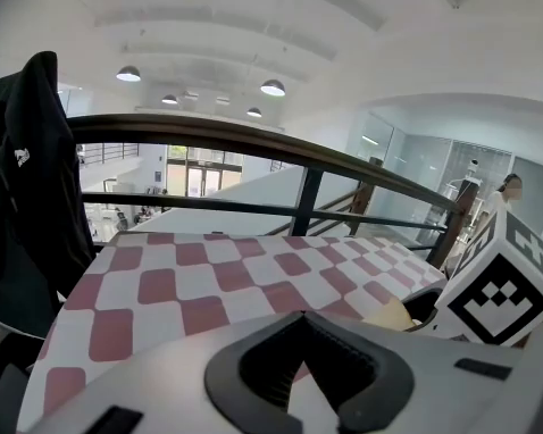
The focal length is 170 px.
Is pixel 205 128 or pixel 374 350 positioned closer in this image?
pixel 374 350

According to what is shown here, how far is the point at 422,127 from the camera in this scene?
2418mm

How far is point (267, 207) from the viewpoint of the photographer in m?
0.566

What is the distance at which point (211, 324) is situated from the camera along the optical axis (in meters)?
0.209

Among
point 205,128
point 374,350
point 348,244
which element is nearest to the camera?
point 374,350

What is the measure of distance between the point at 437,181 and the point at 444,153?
1.867 feet

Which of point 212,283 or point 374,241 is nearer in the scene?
point 212,283

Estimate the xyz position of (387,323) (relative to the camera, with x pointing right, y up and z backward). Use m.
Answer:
(0.130, -0.122, -0.146)

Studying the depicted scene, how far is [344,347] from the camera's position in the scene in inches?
2.34

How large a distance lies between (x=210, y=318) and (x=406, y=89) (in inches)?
109.12

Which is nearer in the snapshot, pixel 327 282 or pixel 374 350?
pixel 374 350

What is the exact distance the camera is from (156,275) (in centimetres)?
27.3

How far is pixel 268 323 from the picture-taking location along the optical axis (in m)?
0.082

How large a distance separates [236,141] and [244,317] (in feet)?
1.330

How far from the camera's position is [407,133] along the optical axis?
9.706 feet

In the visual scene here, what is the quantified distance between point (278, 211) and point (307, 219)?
0.105m

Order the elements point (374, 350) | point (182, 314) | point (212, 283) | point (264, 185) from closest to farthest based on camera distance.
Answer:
point (374, 350)
point (182, 314)
point (212, 283)
point (264, 185)

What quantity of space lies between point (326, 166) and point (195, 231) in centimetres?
189.2

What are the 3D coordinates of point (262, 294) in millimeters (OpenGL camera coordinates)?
(-17, -132, -277)

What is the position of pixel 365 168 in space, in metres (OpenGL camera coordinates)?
(0.331, 0.181, -0.549)

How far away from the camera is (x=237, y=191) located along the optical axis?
197.5cm

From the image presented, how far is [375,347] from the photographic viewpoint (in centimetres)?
5.2

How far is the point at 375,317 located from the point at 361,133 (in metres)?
3.473
